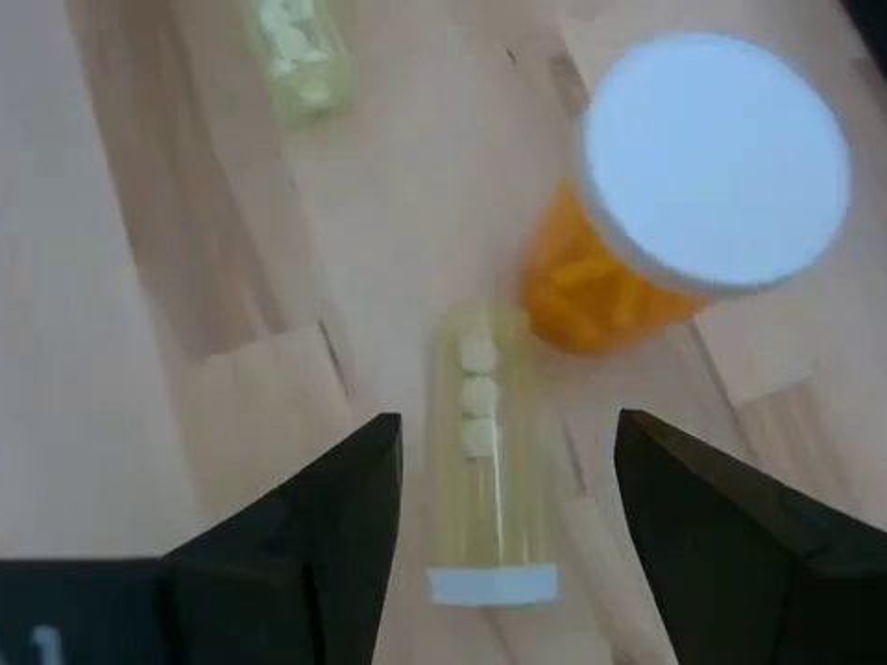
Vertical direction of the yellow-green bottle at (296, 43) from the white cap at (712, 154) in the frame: up
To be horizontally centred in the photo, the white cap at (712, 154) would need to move left.
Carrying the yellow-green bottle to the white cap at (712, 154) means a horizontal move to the right in the frame.
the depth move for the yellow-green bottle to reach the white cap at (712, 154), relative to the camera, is closer
